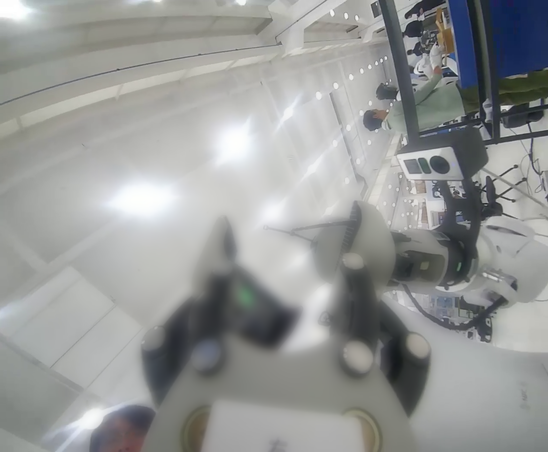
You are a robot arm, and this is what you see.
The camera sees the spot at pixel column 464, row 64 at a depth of 1174 millimeters.
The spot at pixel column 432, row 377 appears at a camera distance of 301 millimeters.
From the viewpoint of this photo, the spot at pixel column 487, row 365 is 300 millimeters away.
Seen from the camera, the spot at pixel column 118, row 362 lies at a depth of 3919 millimeters.
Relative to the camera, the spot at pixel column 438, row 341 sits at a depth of 339 millimeters.
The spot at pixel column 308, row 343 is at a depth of 372 millimeters.
